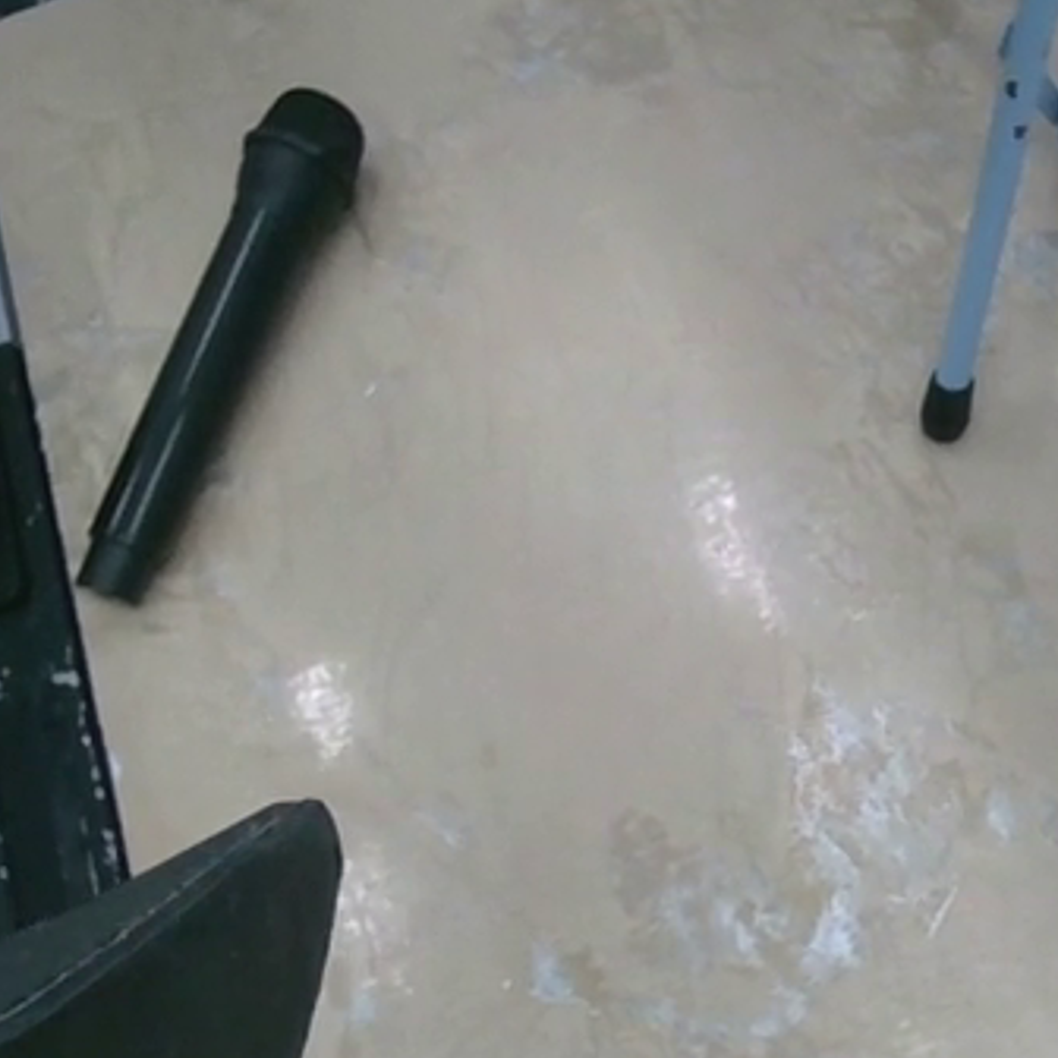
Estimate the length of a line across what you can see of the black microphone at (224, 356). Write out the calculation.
Actual size ≈ 22.8 cm
Endpoints: (127, 601), (327, 97)
Size in the image = sqrt((327 - 127)^2 + (601 - 97)^2) = 542 px
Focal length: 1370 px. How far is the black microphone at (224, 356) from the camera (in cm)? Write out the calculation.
Distance = focal length * actual size / size in the image = 1370 * 22.8 / 542 = 57.6 cm
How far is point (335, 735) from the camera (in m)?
0.526
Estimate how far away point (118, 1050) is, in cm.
9.7
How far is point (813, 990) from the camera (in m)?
0.474
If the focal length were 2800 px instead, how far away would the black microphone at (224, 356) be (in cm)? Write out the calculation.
Distance = focal length * actual size / size in the image = 2800 * 22.8 / 542 = 117.8 cm
